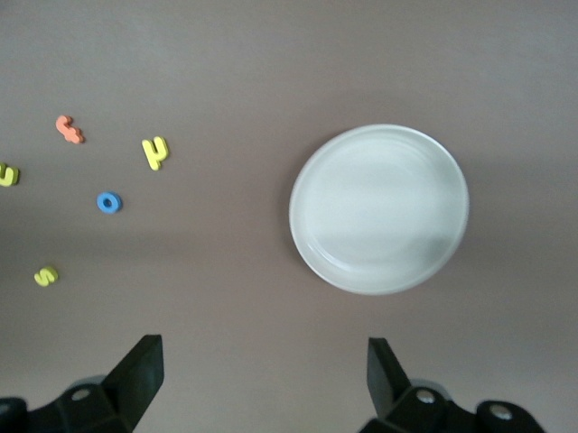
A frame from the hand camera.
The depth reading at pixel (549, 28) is 13.8 in.
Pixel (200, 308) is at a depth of 18.2 in.
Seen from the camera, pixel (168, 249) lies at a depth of 17.2 in.
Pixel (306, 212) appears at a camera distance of 15.9 in.
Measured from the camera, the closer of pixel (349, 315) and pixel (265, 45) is pixel (265, 45).
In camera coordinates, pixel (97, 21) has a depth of 14.0 in.
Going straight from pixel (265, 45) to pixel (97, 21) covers 6.9 in.
